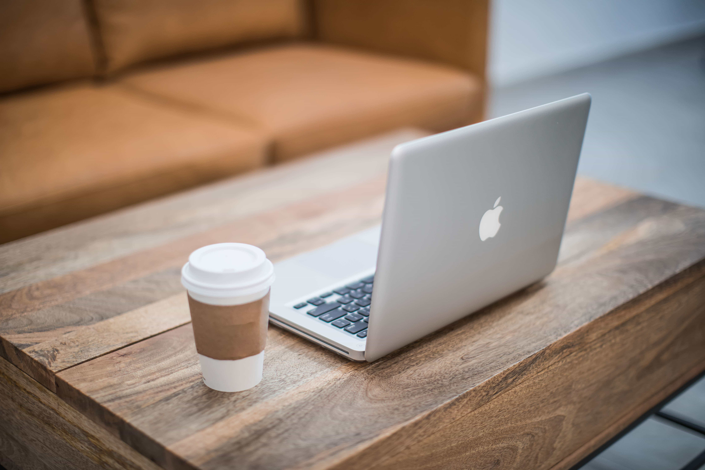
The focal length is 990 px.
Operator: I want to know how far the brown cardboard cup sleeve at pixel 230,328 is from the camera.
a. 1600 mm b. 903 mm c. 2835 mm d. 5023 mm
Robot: b
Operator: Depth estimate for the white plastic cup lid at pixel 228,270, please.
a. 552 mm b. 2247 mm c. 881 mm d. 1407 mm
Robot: c
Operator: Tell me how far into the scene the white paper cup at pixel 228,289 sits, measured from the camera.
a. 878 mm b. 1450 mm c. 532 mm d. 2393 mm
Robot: a
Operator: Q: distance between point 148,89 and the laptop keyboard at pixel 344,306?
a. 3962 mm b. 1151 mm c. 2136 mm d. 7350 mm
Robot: b
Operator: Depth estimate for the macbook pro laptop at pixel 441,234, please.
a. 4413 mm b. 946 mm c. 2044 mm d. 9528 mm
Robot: b
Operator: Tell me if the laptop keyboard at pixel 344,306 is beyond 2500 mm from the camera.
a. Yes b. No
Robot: b
